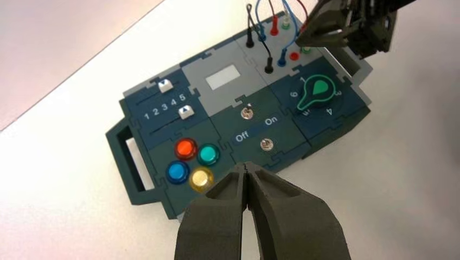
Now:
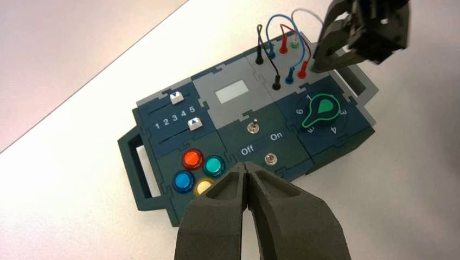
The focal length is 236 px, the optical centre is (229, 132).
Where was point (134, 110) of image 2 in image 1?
[121, 101]
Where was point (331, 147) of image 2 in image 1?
[327, 129]
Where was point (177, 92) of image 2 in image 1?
[165, 80]
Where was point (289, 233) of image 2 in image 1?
on the gripper
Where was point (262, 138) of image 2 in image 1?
[257, 124]
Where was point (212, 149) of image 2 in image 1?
[206, 137]
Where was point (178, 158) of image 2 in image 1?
[170, 149]
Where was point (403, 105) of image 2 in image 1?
[398, 83]
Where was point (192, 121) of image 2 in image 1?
[183, 109]
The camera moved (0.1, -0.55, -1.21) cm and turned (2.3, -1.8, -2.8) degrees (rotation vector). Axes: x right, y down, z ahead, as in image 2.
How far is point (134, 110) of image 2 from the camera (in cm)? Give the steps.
Match in image 1: (121, 101)
Lens distortion: small
Without the rotation = (121, 101) rotated by (-2.3, 1.8, 2.8) degrees = (132, 106)
Disparity in y = 106 - 110 = -4 px, too small to triangulate
Estimated depth ~ 38.2 cm
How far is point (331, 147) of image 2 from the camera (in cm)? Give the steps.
Match in image 1: (327, 129)
Lens distortion: small
Without the rotation = (327, 129) rotated by (-2.3, 1.8, 2.8) degrees = (336, 144)
Disparity in x = 336 - 331 = 5 px, too small to triangulate
Estimated depth ~ 32.8 cm
